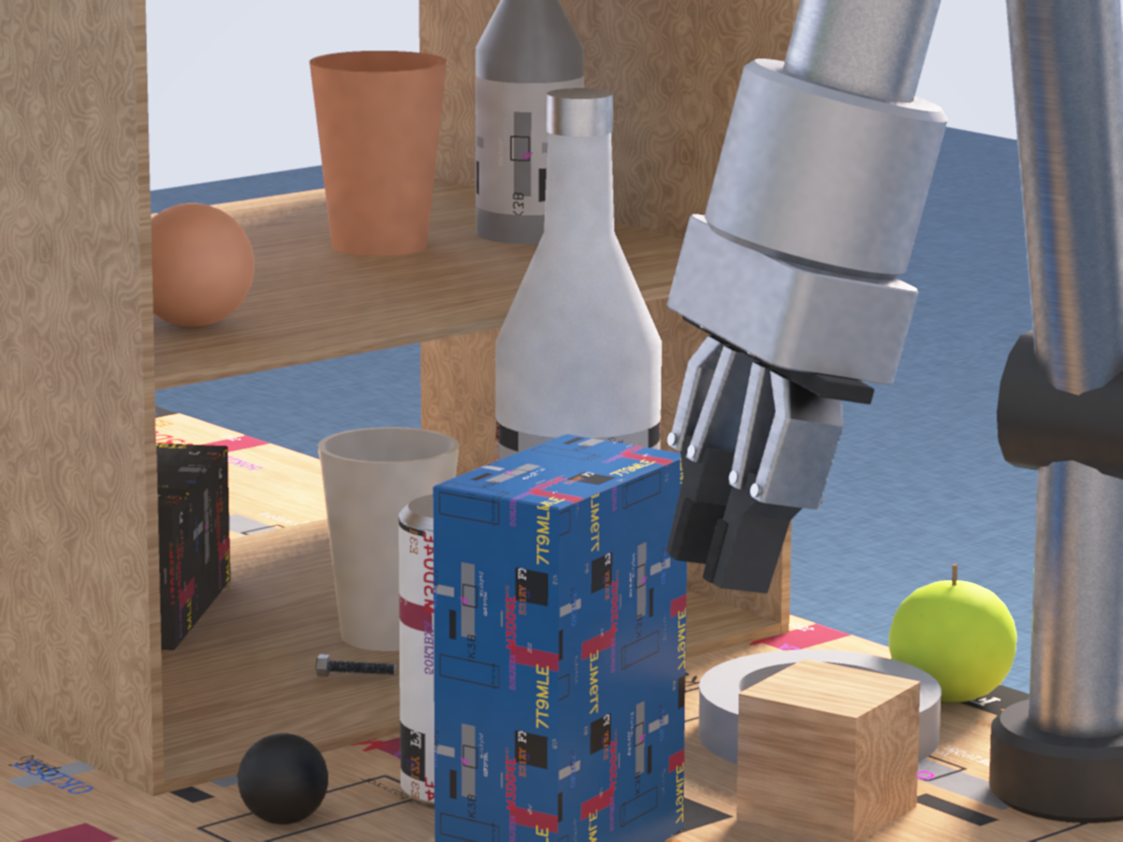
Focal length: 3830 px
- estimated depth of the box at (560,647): 156 cm
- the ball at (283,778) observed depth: 166 cm
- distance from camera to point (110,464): 169 cm
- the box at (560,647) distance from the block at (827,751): 15 cm
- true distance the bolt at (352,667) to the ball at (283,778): 20 cm
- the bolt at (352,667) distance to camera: 185 cm
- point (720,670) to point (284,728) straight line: 21 cm
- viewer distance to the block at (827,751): 165 cm
